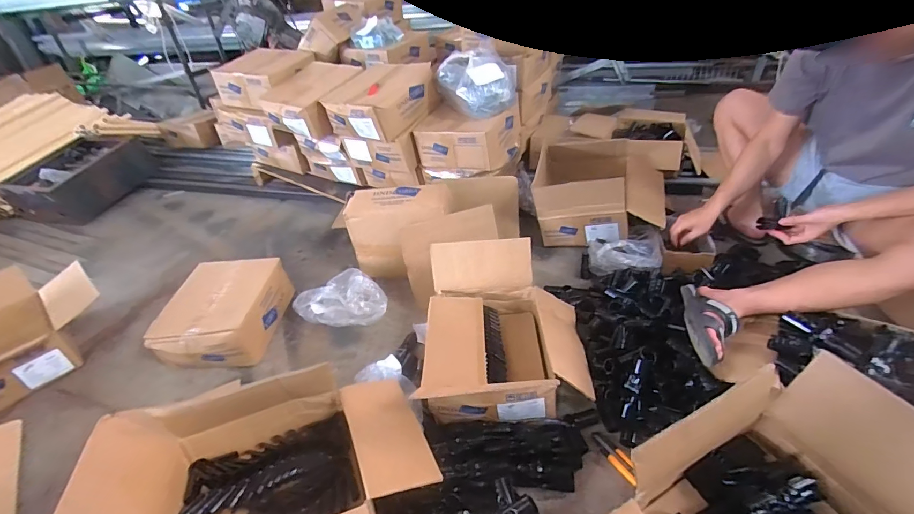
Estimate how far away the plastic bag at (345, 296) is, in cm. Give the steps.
Opposite edges: (292, 302), (387, 301)
True span ≈ 27.4 cm
Apparent span = √((387 − 292)² + (302 − 301)²) = 95 px
Focal length ≈ 410 px
Depth = focal length × true span ÷ apparent span = 410 × 27.4 ÷ 95 = 118.3 cm
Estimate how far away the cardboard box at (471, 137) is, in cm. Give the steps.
Opposite edges: (413, 137), (520, 138)
True span ≈ 37.4 cm
Apparent span = √((520 − 413)² + (138 − 137)²) = 107 px
Depth = focal length × true span ÷ apparent span = 410 × 37.4 ÷ 107 = 143.3 cm
